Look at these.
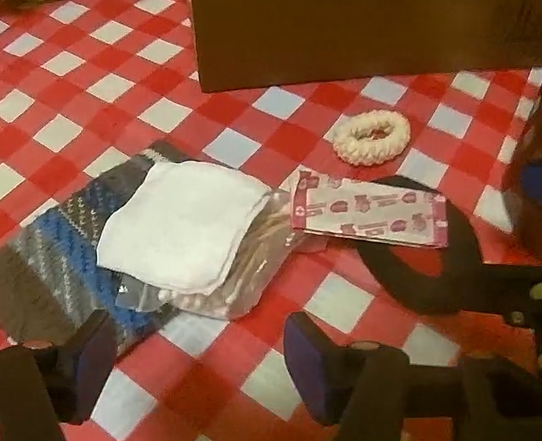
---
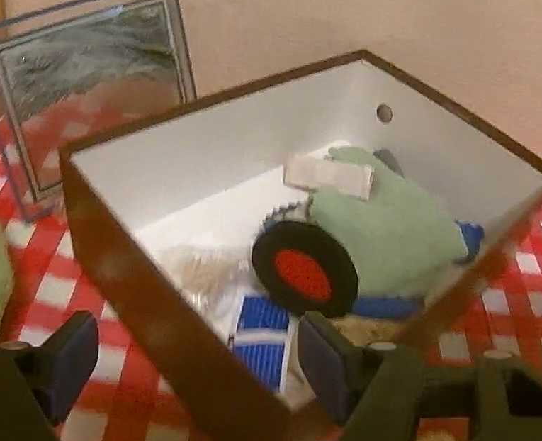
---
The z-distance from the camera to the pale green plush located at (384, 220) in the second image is 44 centimeters.
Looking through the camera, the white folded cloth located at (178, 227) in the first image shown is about 25 centimeters away.
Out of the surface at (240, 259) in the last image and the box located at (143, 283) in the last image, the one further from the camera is the surface at (240, 259) in the last image.
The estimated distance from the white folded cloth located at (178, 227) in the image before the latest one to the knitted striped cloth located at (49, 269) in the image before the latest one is 7 centimeters.
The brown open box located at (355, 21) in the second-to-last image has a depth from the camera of 33 centimeters.
